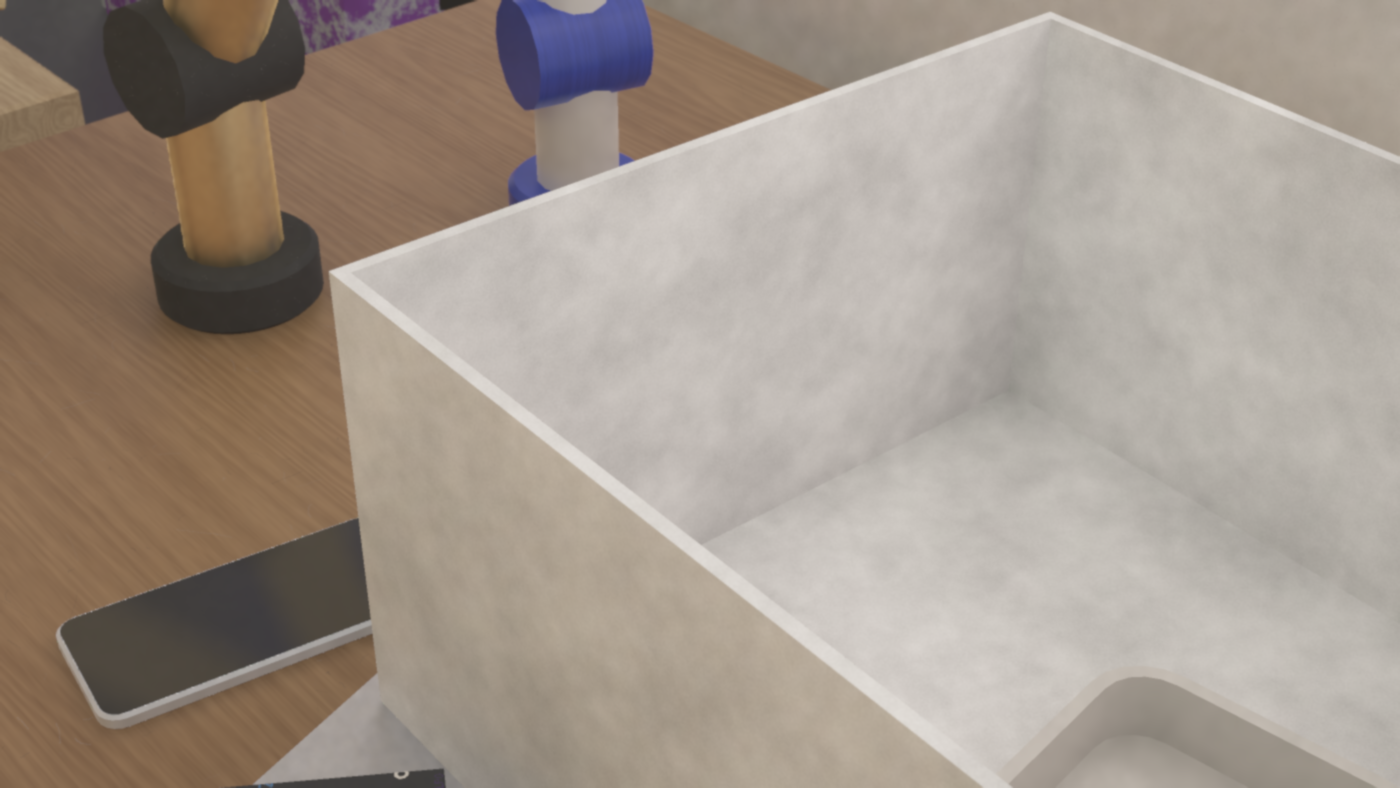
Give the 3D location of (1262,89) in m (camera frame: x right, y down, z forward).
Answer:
(0.339, -0.184, 1.153)

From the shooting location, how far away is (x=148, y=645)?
0.865 m

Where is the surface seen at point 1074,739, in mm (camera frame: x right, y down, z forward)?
(154, 142, 787)

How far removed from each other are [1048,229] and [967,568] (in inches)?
7.27

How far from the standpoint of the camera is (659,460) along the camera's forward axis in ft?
2.903

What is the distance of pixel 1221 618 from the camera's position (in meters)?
0.889

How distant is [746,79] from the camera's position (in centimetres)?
138.7

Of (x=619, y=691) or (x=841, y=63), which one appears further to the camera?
(x=841, y=63)

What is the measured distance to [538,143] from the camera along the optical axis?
1162 mm

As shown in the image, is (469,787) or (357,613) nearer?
(469,787)

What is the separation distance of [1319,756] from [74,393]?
671 mm

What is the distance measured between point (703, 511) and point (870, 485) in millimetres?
100

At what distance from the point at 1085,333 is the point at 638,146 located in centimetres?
41.9

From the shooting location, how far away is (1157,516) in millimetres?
953

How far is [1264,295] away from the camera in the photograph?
881mm

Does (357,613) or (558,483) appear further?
(357,613)

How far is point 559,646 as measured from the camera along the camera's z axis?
0.679m
